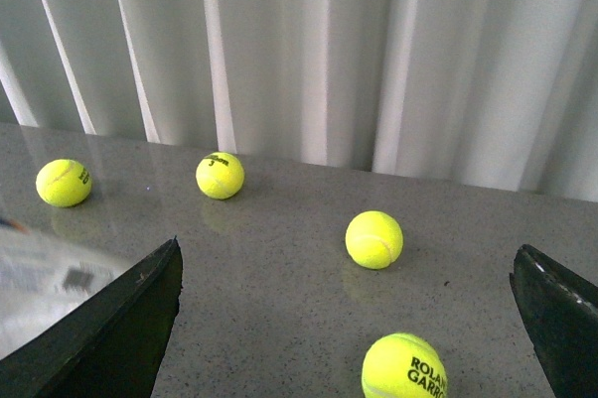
(1) So is the tennis ball at pixel 403,367 left of the fingers, or right of them?
A: left
B: right
Solution: B
(2) How far into the scene is the tennis ball at pixel 403,367, counting from the camera?
A: 2257 mm
B: 1151 mm
C: 299 mm
D: 587 mm
Solution: C
(3) up or down, gripper frame, gripper line to the tennis ball at pixel 403,367, how far
A: 214 mm down
B: 214 mm up
Solution: A
